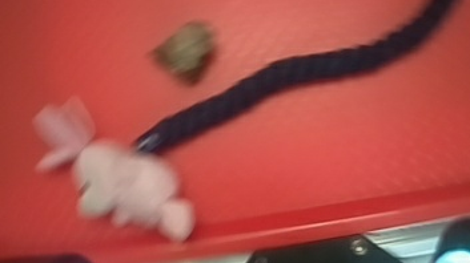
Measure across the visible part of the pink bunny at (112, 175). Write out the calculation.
Real span: about 5.2 cm
Endpoints: (83, 216), (131, 149)
Apparent span = sqrt((131 - 83)^2 + (216 - 149)^2) = 82 px
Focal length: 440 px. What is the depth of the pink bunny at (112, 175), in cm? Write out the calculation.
Depth = focal length * real span / apparent span = 440 * 5.2 / 82 = 27.9 cm
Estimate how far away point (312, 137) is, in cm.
28.5
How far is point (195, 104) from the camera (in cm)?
28.2
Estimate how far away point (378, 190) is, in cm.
28.2
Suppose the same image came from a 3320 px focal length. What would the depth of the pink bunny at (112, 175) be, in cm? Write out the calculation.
Depth = focal length * real span / apparent span = 3320 * 5.2 / 82 = 210.5 cm
